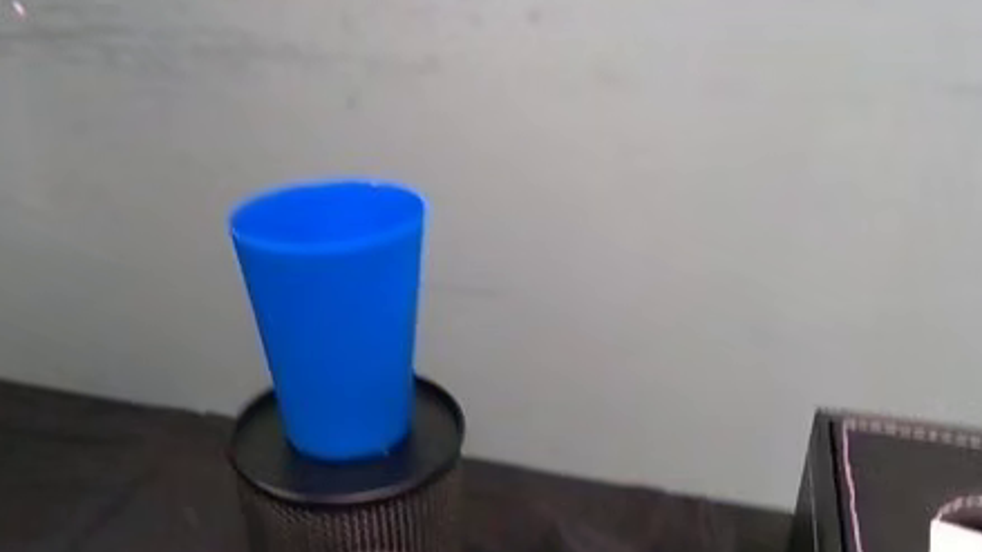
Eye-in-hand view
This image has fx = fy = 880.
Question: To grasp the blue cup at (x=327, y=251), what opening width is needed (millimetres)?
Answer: It measures about 49 millimetres.

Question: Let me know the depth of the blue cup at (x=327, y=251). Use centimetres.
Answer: It's about 25.2 centimetres away.

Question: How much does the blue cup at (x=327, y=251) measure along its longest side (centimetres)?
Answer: Somewhere around 9.5 centimetres.

